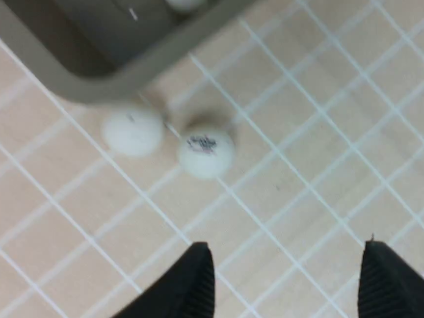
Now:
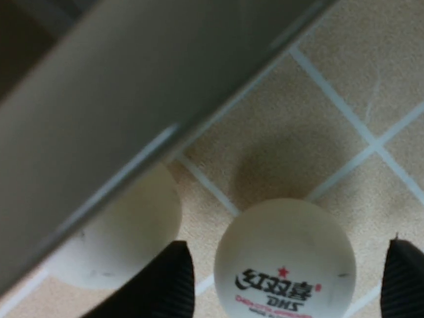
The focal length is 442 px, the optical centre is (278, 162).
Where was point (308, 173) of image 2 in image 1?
[214, 123]
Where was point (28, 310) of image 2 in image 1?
[75, 194]
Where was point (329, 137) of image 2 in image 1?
[222, 108]
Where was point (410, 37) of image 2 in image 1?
[251, 70]
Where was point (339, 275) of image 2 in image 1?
[226, 141]
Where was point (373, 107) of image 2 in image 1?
[239, 96]
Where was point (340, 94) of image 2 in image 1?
[226, 91]
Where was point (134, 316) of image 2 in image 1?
on the gripper
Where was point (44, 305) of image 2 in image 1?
[85, 190]
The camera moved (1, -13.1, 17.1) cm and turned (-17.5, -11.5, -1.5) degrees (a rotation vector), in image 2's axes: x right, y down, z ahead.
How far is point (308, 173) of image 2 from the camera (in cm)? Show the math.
Same point in image 1: (214, 123)
Lens distortion: small
With the camera's turn undone = (214, 123) rotated by (17.5, 11.5, 1.5) degrees = (305, -22)
Parallax in y = -22 - 173 = -195 px
Pixels from centre = -22 - 162 = -184 px
Depth = (focal length * move down - pixels from centre * move ahead) / parallax = (442 * (-13.1) - (-184) * 17.1) / (-195) = (-5790.2 - (-3146.4)) / (-195) = -2643.8 / (-195) = 13.6 cm
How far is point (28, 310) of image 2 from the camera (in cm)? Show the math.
Same point in image 1: (75, 194)
Lens distortion: small
With the camera's turn undone = (75, 194) rotated by (17.5, 11.5, 1.5) degrees = (172, 55)
Parallax in y = 55 - 310 = -255 px
Pixels from centre = 55 - 162 = -107 px
Depth = (focal length * move down - pixels from centre * move ahead) / parallax = (442 * (-13.1) - (-107) * 17.1) / (-255) = (-5790.2 - (-1829.7)) / (-255) = -3960.5 / (-255) = 15.5 cm
